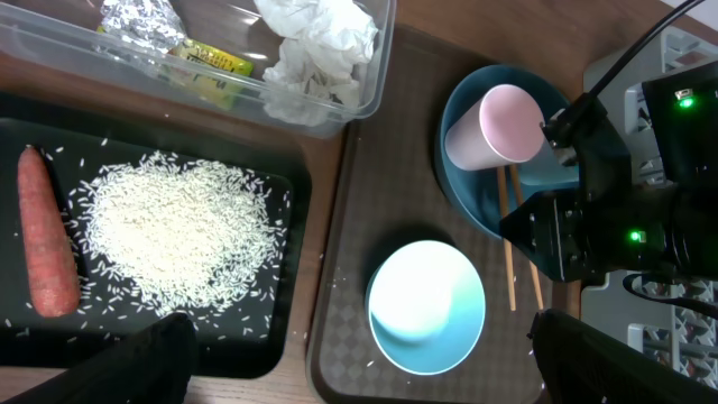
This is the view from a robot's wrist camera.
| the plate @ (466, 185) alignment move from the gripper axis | 11.8 centimeters right; 9.2 centimeters down. |
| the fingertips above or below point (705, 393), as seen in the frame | Above. |
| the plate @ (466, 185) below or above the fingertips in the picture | Above. |
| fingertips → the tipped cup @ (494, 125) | 29.3 centimeters. |
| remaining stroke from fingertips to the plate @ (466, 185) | 30.8 centimeters. |
